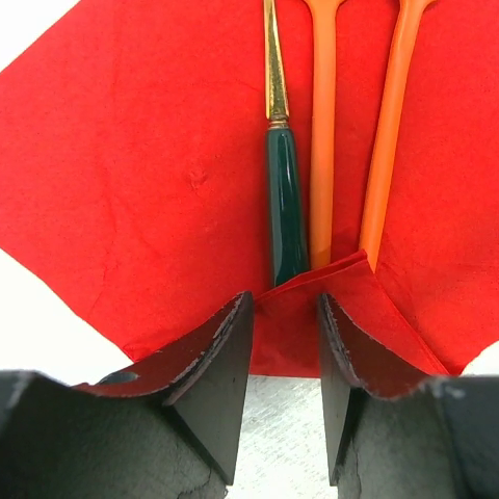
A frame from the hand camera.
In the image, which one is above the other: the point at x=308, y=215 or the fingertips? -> The point at x=308, y=215 appears above the fingertips in the image.
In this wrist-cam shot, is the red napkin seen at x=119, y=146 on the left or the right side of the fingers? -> Confirmed: left.
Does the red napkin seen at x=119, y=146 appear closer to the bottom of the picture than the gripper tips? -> No.
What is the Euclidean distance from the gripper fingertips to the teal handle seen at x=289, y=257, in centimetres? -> 1.6 cm.
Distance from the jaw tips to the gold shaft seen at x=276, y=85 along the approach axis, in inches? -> 2.0 in along the approach axis.
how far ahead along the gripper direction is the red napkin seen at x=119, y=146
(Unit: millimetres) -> 34 mm.
